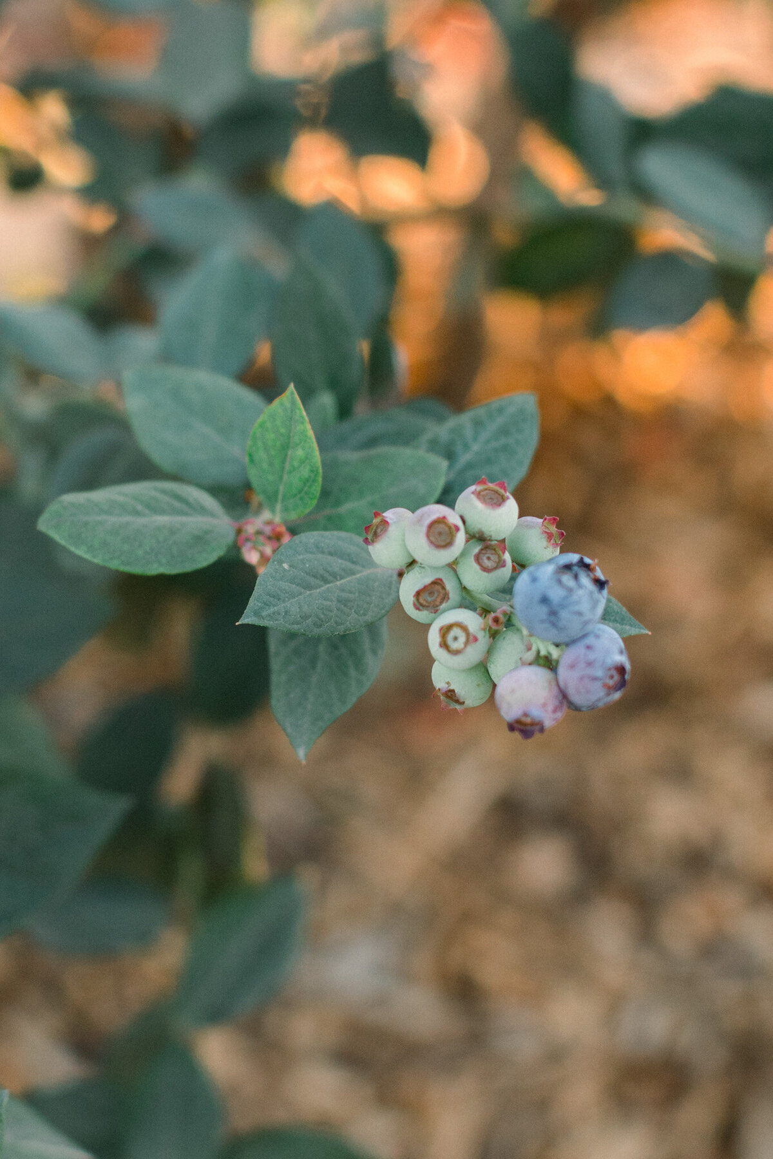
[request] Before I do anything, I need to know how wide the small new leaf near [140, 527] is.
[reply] 0.015 m
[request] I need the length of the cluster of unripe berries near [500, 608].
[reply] 0.042 m
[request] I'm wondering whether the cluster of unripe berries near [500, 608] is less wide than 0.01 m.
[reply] No
